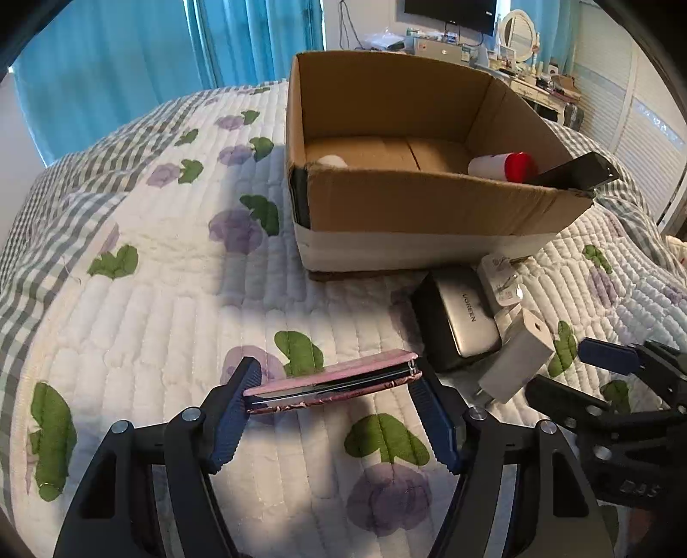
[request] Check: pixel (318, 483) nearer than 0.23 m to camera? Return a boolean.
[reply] true
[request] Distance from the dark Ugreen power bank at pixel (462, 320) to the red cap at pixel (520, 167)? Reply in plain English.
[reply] The distance is about 0.152 m.
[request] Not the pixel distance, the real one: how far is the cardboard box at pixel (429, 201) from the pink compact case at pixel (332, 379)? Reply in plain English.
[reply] I'd say 0.091 m.
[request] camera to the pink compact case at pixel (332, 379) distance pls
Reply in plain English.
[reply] It's 0.097 m away.
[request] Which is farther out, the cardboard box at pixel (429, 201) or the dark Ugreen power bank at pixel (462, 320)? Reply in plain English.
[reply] The dark Ugreen power bank is further away.
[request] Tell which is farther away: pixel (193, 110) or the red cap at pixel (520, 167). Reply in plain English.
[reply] Looks like pixel (193, 110).
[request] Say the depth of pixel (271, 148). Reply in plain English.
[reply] 0.255 m, roughly.
